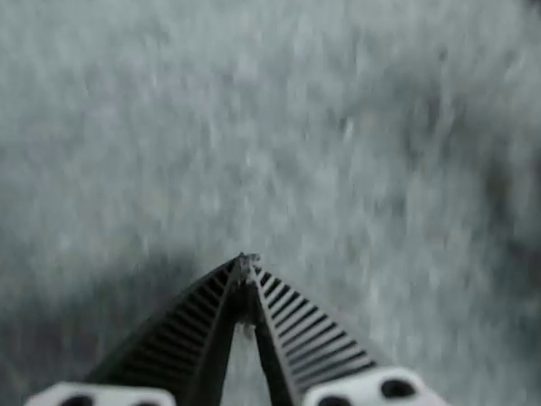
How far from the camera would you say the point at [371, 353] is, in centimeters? 8.7 centimeters.
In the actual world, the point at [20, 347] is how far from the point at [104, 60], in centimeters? 13.6 centimeters.
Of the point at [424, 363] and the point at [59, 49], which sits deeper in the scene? The point at [59, 49].
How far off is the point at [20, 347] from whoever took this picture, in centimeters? 15.3 centimeters.
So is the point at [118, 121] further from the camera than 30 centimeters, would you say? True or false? False.
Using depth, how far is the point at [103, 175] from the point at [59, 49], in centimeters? 8.0 centimeters.
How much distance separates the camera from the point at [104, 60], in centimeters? 20.4 centimeters.
